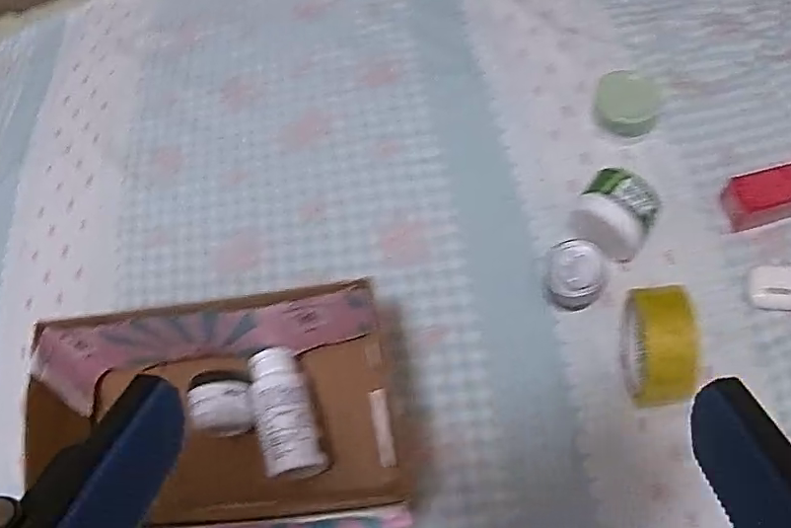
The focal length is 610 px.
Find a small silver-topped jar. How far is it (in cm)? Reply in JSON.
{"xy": [575, 274], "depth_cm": 50.2}
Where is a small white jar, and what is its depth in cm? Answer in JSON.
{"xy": [220, 406], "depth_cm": 45.2}
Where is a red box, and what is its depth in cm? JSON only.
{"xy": [774, 195], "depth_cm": 51.3}
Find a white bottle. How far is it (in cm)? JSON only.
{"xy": [284, 411], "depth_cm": 44.9}
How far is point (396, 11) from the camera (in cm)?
72.3
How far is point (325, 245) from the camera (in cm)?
57.6
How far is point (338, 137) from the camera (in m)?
0.637
